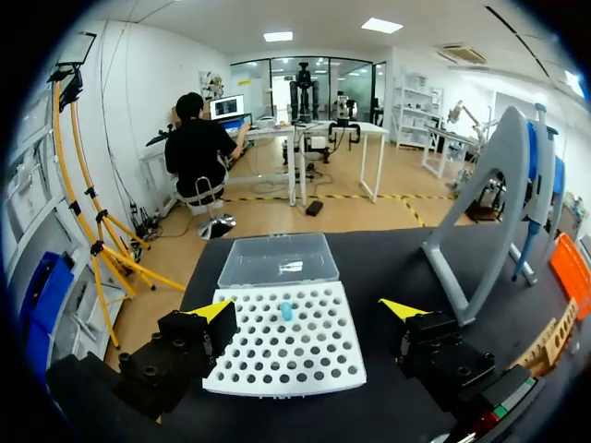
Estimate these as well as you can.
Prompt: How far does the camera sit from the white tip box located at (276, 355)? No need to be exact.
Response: 13 centimetres

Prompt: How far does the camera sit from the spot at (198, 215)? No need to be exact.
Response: 180 centimetres

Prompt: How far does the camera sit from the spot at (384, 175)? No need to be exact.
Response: 245 centimetres

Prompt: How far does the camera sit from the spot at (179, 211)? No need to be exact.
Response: 188 centimetres

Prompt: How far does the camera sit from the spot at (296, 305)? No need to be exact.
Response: 17 centimetres

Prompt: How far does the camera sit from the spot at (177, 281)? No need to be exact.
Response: 115 centimetres

